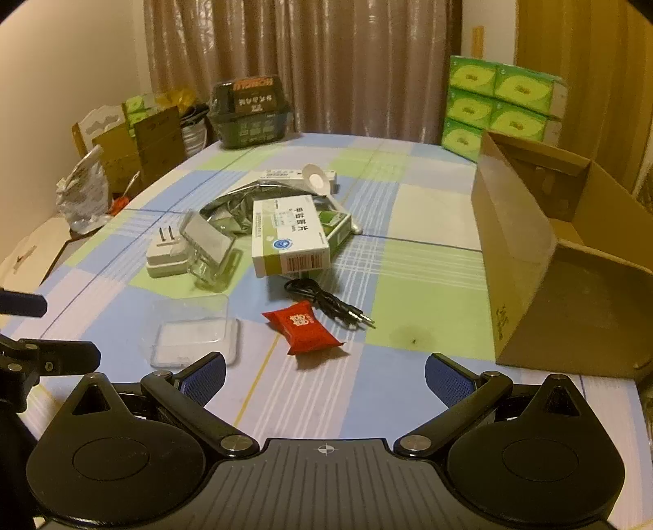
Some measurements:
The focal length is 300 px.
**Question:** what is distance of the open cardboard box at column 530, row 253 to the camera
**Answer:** 190 mm

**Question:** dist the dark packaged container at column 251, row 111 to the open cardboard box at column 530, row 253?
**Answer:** 650 mm

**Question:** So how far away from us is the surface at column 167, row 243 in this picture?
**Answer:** 333 mm

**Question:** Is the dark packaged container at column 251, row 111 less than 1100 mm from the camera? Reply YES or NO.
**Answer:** YES

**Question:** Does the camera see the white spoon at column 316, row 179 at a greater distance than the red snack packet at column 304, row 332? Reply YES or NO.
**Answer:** YES

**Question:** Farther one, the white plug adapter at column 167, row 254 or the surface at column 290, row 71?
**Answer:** the surface at column 290, row 71

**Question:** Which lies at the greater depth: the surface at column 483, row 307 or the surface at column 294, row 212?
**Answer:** the surface at column 294, row 212

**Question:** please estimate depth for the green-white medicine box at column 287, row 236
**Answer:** 290 mm

